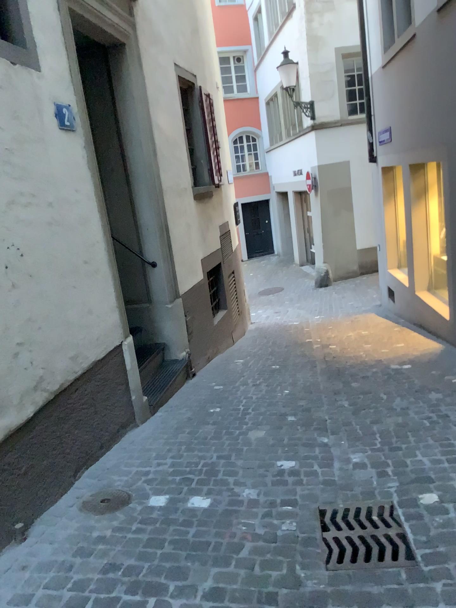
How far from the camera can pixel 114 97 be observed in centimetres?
455

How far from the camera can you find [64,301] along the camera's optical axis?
2.99m

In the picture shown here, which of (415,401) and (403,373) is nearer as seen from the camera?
(415,401)

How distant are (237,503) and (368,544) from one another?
27.5 inches

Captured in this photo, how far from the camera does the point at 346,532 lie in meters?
2.27

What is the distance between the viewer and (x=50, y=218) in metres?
2.91

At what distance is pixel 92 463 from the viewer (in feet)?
10.3

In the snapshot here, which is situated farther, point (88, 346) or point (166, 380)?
point (166, 380)

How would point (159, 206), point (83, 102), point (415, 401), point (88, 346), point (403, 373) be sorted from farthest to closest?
point (159, 206)
point (403, 373)
point (415, 401)
point (83, 102)
point (88, 346)

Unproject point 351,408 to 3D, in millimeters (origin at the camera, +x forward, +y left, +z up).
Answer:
(3902, -963, -860)

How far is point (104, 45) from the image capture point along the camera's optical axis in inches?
169

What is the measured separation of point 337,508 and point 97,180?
8.76 ft

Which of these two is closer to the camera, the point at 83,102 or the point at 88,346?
the point at 88,346

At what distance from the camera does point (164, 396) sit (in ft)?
14.6

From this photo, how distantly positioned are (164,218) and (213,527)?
323cm

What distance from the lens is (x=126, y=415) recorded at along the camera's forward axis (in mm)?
3758

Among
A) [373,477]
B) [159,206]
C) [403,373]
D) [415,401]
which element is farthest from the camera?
[159,206]

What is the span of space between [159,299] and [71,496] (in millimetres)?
2447

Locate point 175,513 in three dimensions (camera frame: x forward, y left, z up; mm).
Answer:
(2533, 257, -1082)

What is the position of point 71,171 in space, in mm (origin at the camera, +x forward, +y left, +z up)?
(3227, 995, 808)

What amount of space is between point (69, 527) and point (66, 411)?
0.67 metres

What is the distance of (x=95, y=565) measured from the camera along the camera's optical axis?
2145mm

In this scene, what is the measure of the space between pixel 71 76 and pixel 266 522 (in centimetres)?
292
